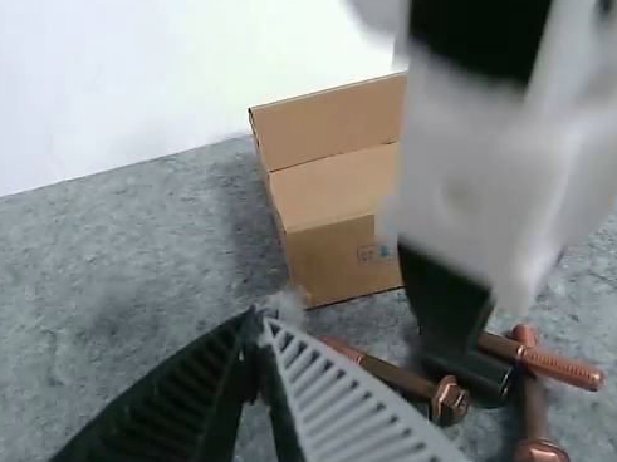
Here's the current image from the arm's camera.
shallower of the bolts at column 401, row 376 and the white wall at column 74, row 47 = bolts
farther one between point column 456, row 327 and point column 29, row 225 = point column 29, row 225
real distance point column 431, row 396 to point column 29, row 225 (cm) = 31.7
